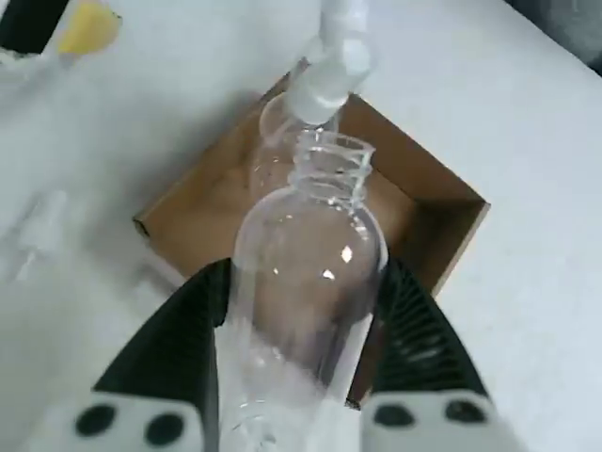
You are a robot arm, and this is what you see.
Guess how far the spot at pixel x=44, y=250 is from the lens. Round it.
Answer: about 26 cm
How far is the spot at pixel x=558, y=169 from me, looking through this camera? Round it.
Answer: about 39 cm
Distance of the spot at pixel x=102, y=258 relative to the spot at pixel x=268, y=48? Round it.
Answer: about 21 cm
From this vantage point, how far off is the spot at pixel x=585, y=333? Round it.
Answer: about 33 cm
